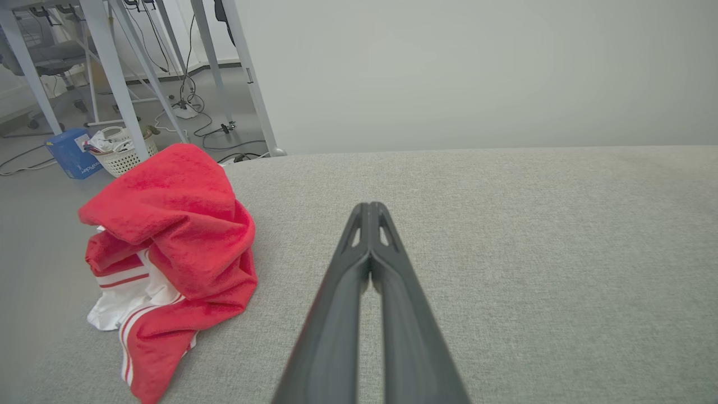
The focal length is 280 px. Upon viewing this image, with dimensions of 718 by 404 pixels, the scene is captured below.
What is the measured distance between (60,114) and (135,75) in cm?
75.6

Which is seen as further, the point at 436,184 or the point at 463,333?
the point at 436,184

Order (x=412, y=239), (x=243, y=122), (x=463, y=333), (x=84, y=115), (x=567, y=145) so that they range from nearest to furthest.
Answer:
(x=463, y=333)
(x=412, y=239)
(x=567, y=145)
(x=243, y=122)
(x=84, y=115)

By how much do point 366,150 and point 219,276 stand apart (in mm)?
549

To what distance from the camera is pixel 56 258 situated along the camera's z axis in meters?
0.837

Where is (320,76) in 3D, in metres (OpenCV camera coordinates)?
(-0.087, -0.265, 0.616)

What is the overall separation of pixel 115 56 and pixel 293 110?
2.021 ft

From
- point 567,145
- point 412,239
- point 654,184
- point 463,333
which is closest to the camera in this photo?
point 463,333

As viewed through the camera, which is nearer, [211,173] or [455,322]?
[455,322]

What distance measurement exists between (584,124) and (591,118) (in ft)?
0.054

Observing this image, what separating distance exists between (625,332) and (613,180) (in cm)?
22.2

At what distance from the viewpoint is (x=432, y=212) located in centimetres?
31.7

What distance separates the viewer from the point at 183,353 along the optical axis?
0.677 ft

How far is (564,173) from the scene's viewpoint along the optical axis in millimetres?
362

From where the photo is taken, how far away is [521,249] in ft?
0.867

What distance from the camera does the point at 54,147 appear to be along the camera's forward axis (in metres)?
1.120

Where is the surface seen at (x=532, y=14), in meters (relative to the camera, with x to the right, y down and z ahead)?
(0.319, -0.330, 0.491)

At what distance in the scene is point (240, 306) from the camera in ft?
0.786

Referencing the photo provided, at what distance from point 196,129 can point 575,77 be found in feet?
5.719

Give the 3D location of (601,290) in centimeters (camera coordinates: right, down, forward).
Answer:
(20.5, 8.2, 22.4)

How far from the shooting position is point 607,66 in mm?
524

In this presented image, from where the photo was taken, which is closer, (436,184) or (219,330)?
(219,330)

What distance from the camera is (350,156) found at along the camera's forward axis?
465 millimetres
